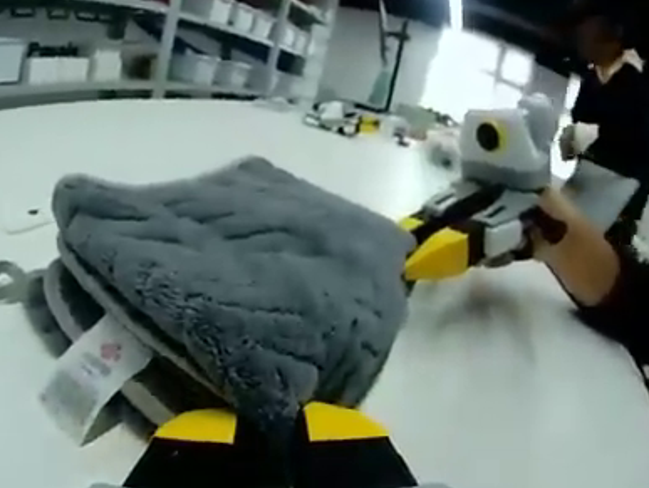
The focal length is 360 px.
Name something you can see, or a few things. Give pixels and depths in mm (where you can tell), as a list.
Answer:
- person (611, 99)
- grey towel (223, 274): 122 mm

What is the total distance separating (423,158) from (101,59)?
2053mm

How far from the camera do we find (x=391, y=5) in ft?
16.026

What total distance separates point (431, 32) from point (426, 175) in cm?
547.3

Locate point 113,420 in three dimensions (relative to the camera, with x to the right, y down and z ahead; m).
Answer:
(-0.079, 0.069, 0.107)

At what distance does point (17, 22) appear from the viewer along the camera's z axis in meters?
1.246

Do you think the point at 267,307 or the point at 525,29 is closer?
the point at 267,307

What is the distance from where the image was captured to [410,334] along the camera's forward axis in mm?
232

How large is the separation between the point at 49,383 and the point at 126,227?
2.85 inches

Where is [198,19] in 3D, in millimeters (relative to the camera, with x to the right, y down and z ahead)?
(-872, -1705, 2162)

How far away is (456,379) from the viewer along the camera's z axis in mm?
201

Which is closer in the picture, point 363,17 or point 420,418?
point 420,418

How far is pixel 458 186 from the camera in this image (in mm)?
328

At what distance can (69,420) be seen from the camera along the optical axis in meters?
0.095

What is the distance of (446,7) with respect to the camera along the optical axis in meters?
4.365

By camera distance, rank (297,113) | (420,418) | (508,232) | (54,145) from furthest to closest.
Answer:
(297,113)
(54,145)
(508,232)
(420,418)

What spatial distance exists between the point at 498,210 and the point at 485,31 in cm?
612.5

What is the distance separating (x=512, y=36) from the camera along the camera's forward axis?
449.3 cm
